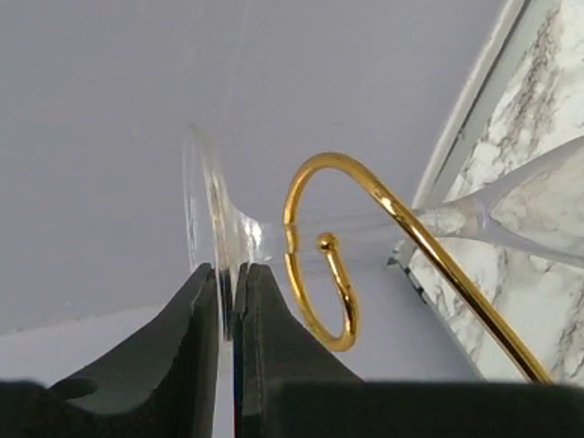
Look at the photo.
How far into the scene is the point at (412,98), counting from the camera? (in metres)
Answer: I'd estimate 0.563 metres.
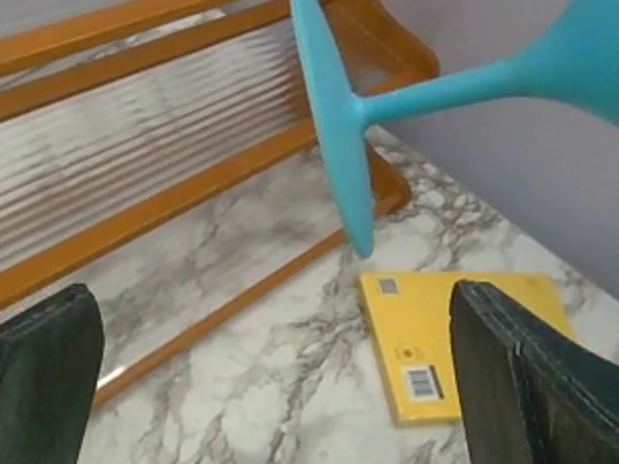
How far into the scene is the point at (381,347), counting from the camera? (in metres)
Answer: I'd estimate 0.697 metres.
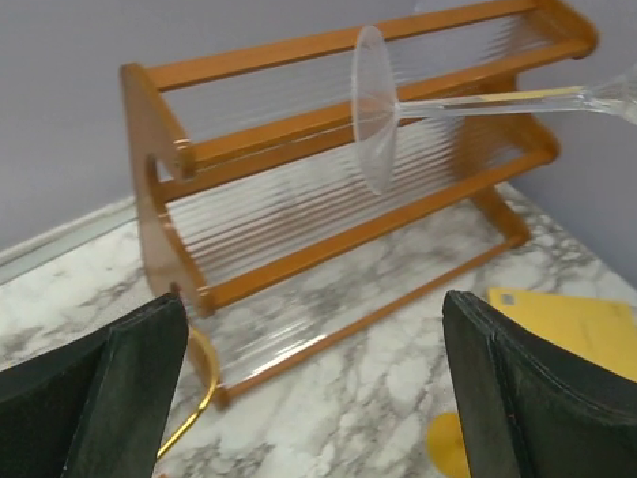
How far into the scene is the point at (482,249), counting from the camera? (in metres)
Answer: I'd estimate 0.762 metres.
